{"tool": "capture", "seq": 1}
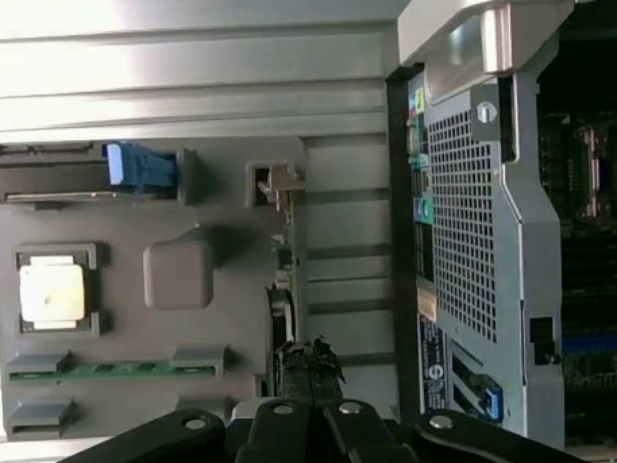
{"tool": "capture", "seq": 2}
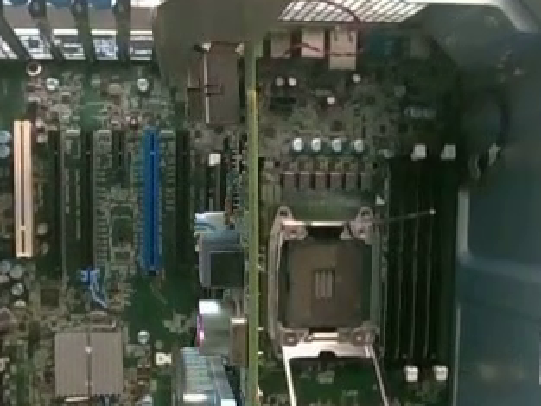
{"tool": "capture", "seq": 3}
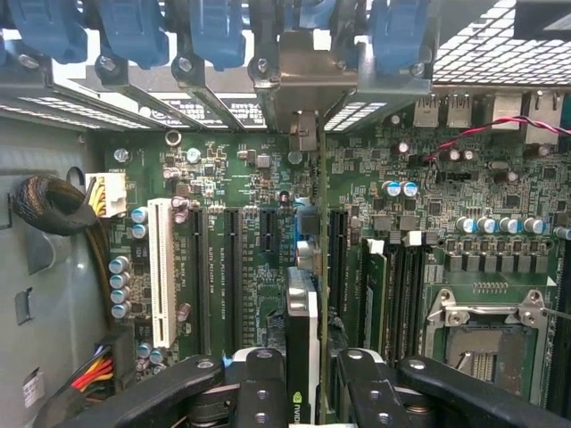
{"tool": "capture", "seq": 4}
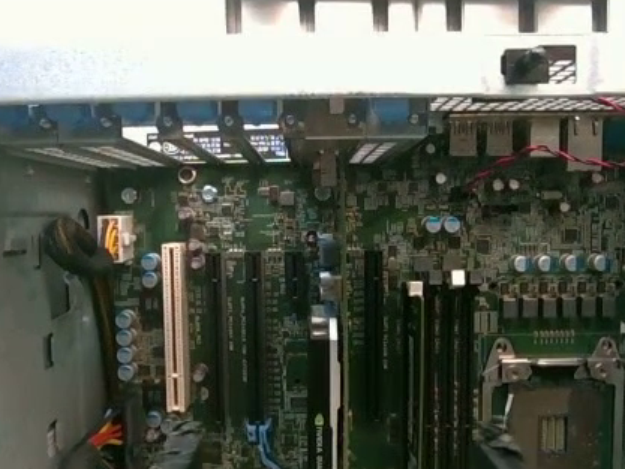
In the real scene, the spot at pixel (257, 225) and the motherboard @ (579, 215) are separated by 168 millimeters, point to point.
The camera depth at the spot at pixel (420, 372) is 283 millimeters.
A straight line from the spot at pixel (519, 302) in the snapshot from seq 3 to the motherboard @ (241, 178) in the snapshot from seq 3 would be 187 millimeters long.
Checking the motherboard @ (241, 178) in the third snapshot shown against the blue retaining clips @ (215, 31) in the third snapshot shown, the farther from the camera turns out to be the motherboard.
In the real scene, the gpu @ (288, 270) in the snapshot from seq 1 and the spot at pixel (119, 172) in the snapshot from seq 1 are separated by 127 millimeters, point to point.
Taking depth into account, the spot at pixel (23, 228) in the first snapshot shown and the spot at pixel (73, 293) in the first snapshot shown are 60 millimeters apart.
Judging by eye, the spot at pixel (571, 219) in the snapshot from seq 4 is 308 millimeters from the camera.
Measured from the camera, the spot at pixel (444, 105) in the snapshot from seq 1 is 293 millimeters away.
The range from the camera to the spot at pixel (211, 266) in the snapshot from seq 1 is 238 millimeters.
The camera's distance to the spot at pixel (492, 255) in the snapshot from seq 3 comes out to 210 millimeters.
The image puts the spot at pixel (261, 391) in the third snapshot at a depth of 86 millimeters.
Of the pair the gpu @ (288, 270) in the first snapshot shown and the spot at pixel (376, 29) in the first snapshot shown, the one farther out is the spot at pixel (376, 29) in the first snapshot shown.
